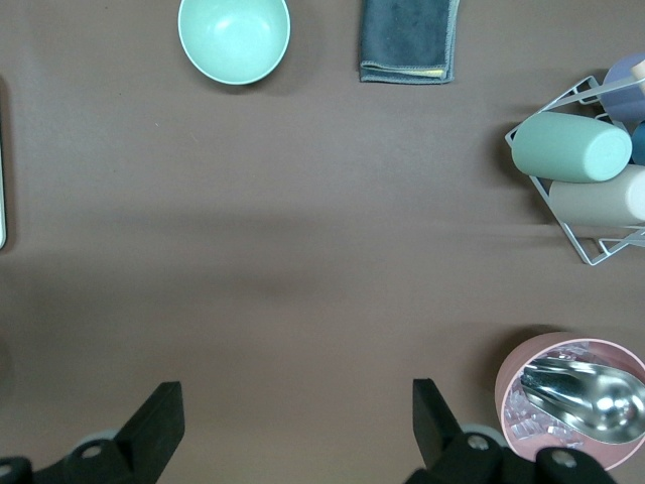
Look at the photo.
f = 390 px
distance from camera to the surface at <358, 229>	556 mm
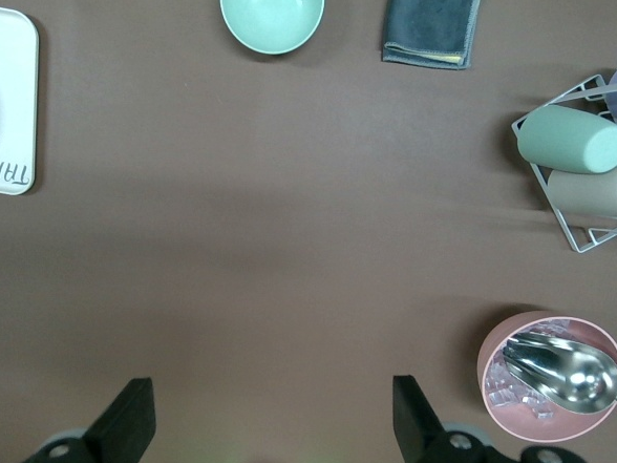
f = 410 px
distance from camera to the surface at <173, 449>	709 mm
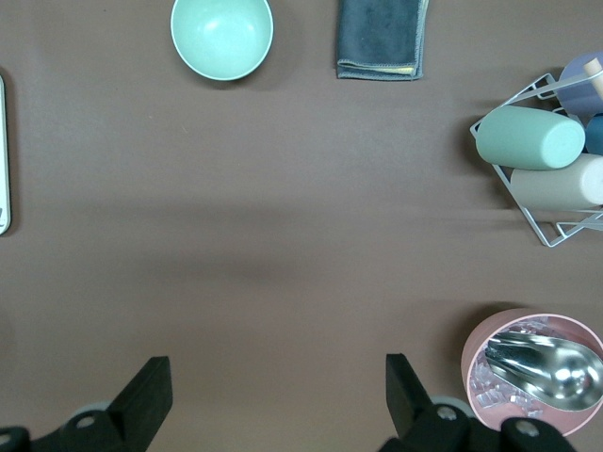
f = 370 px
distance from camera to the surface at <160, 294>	591 mm
